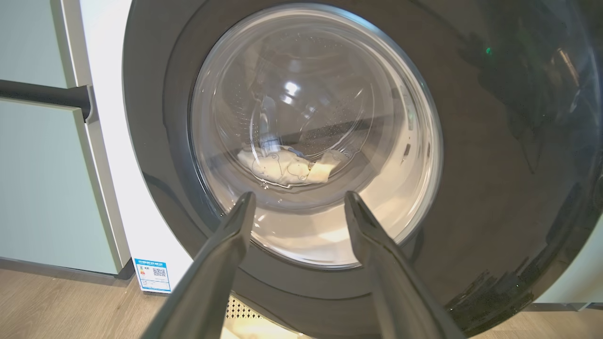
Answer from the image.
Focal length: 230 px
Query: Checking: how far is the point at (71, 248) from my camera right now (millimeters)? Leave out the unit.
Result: 455
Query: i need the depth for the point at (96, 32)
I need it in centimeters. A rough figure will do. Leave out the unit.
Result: 28
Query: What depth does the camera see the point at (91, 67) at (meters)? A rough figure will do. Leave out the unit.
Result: 0.30
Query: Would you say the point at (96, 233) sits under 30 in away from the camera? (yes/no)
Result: yes
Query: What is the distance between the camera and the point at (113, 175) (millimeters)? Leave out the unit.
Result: 379
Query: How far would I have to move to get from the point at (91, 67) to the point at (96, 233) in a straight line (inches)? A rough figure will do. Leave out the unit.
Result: 13
